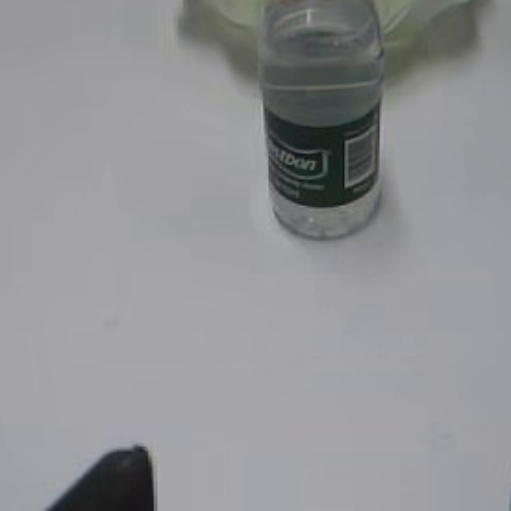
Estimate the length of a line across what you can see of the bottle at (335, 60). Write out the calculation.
Real span: about 5.5 cm
Endpoints: (260, 60), (382, 60)
Span in pixels = 382 - 260 = 122 px
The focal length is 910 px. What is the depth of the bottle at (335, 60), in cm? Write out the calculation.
Depth = focal length * real span / span in pixels = 910 * 5.5 / 122 = 41.0 cm
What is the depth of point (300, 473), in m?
0.388
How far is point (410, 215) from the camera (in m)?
0.489
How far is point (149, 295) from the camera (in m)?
0.455
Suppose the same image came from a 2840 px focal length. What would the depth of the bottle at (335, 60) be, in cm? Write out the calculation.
Depth = focal length * real span / span in pixels = 2840 * 5.5 / 122 = 128.0 cm
